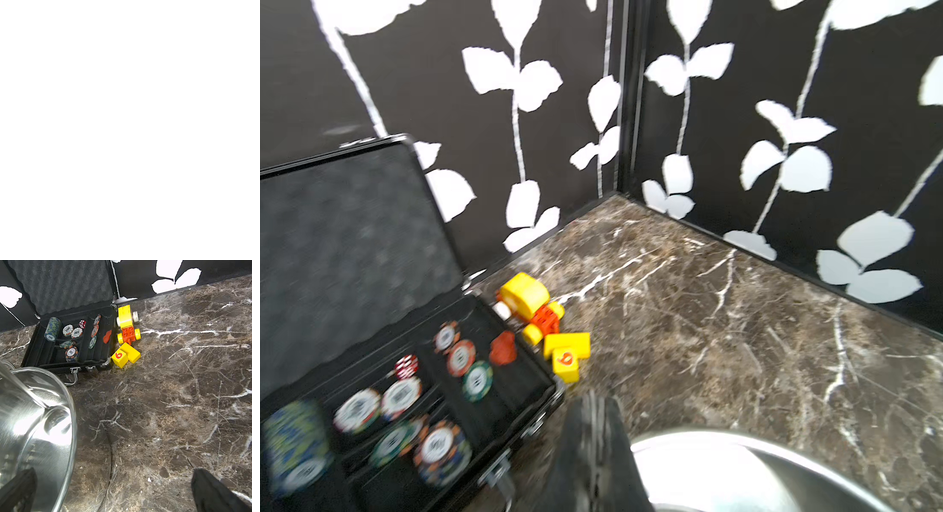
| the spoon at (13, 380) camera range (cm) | 27 |
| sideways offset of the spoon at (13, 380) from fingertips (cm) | 17 left |
